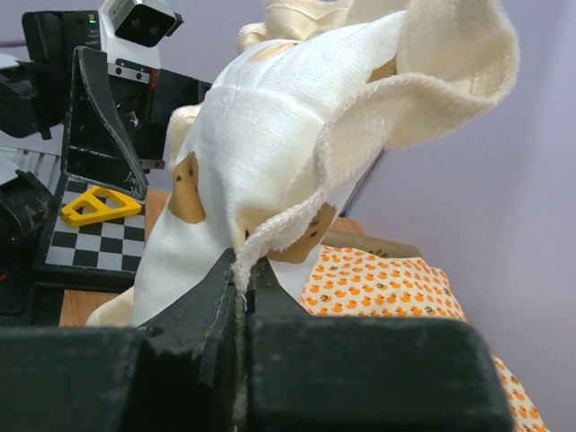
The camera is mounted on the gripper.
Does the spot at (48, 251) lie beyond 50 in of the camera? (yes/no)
no
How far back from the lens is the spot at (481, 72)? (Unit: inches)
Close to 4.5 in.
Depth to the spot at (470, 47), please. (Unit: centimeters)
That's 11.3 cm.
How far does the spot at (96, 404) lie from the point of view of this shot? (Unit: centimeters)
Looks like 3.0 cm.
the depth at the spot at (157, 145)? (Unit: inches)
Roughly 14.6 in.
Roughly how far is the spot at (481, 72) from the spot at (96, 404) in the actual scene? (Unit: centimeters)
That's roughly 12.5 cm.
